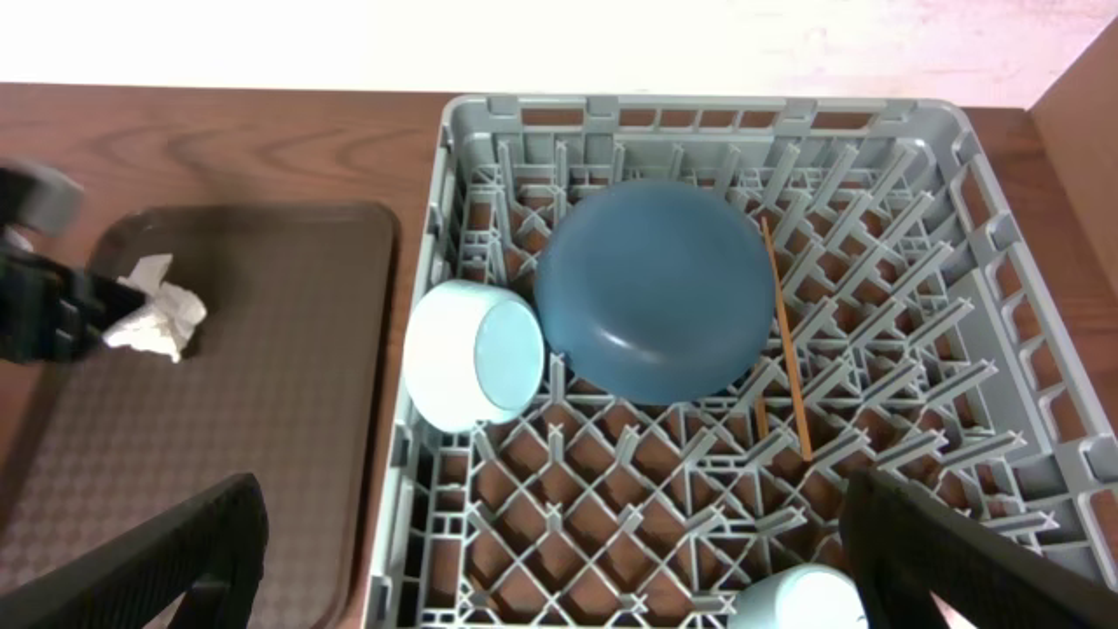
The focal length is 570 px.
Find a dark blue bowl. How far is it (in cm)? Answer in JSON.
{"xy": [654, 276], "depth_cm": 43.3}
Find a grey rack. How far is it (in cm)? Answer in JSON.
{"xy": [600, 514], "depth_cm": 44.8}
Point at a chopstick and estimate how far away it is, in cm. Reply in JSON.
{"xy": [800, 413], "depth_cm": 46.3}
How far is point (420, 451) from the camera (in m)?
0.430
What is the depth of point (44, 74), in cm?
68.8
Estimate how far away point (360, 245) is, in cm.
57.6
